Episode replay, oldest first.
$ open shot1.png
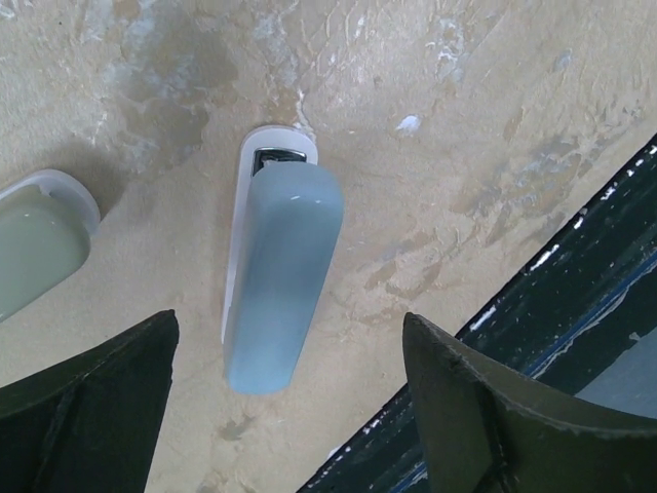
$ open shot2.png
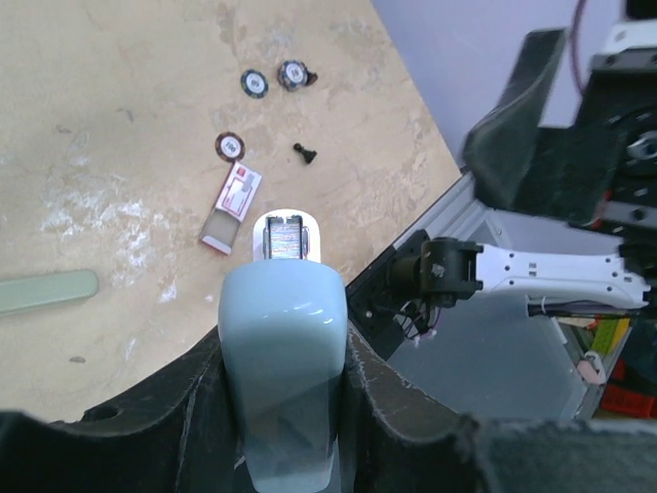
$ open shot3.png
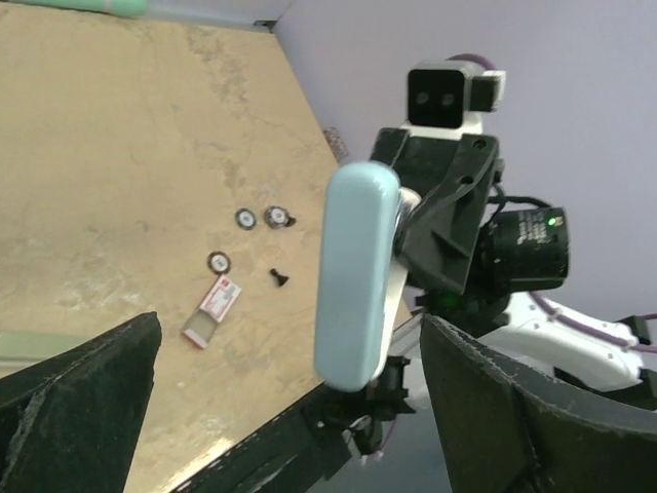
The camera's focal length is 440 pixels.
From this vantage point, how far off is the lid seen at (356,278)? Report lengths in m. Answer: The distance from the camera to the lid seen at (356,278) is 0.190m.
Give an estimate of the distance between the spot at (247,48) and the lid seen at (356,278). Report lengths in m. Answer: The direct distance between the spot at (247,48) and the lid seen at (356,278) works out to 0.866m.
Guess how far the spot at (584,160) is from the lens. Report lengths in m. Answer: In this image, the depth of the spot at (584,160) is roughly 0.707m.
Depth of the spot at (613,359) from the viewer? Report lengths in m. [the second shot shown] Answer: The spot at (613,359) appears at a camera distance of 1.011m.
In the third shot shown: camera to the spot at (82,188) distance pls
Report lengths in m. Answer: Seen from the camera, the spot at (82,188) lies at a depth of 0.586m.
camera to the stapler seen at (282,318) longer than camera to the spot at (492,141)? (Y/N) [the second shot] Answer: N.
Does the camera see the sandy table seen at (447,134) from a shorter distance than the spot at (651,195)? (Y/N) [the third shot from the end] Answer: Y.
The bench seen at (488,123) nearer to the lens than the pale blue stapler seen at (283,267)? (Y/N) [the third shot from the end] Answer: N.
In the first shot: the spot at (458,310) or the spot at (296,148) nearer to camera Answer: Of the spot at (458,310) and the spot at (296,148), nearest the camera position is the spot at (296,148).
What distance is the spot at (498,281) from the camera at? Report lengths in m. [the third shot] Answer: Looking through the camera, the spot at (498,281) is about 0.357m away.
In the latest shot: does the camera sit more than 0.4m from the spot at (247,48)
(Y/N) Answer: Y.
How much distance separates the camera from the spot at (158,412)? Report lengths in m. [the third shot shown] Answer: The spot at (158,412) has a depth from the camera of 0.548m.
